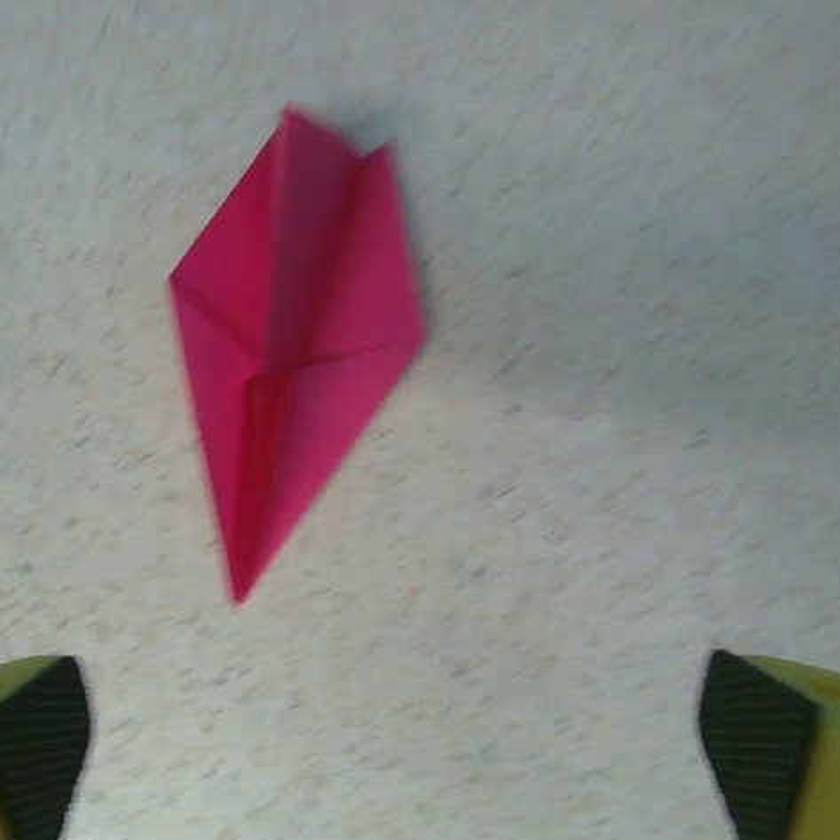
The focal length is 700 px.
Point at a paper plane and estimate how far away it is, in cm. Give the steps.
Location: (286, 382)
Opposite edges: (171, 277), (370, 416)
Size in pixels = √((370 − 171)² + (416 − 277)²) = 243 px
Real size ≈ 10.5 cm
Depth = focal length × real size ÷ size in pixels = 700 × 10.5 ÷ 243 = 30.2 cm
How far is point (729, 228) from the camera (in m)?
0.29
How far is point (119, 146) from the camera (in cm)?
33.2
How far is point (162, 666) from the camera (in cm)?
27.9
